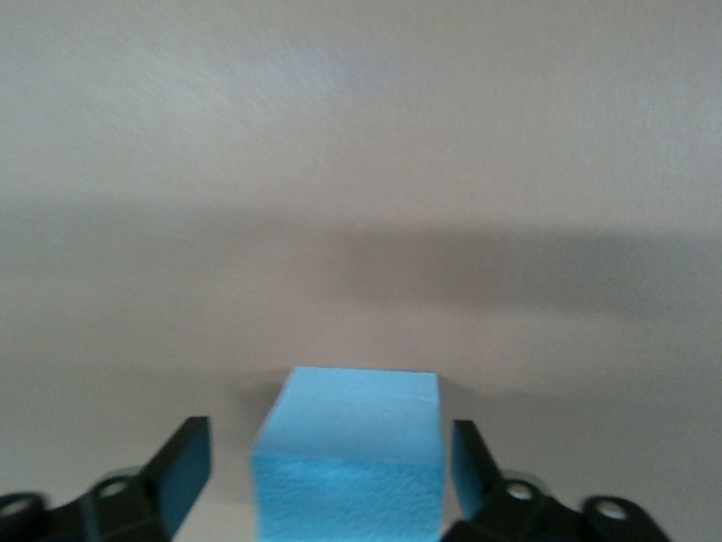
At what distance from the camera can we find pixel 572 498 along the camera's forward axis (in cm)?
18.6

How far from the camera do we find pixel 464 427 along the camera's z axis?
141mm

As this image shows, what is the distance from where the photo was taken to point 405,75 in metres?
0.15

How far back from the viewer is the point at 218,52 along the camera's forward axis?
0.16m

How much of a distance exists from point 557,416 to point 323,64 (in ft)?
0.54

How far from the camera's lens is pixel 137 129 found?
0.17 meters

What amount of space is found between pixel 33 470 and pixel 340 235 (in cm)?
18.6

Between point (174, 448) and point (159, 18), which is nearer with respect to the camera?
point (174, 448)

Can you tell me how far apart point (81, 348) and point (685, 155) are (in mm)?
250

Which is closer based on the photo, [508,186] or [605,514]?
[605,514]

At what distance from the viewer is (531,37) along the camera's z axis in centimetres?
14.8

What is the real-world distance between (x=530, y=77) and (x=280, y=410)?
5.72 inches

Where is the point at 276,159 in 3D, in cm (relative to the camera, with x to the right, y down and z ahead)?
(-3.3, -4.2, 16.4)

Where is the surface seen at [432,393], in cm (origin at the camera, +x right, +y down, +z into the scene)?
(2.6, 4.6, 16.5)

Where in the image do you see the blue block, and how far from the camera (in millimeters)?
[348, 452], 133 millimeters

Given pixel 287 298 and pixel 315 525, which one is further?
pixel 287 298

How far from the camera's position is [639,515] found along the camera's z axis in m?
0.10

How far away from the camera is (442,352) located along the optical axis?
0.18m
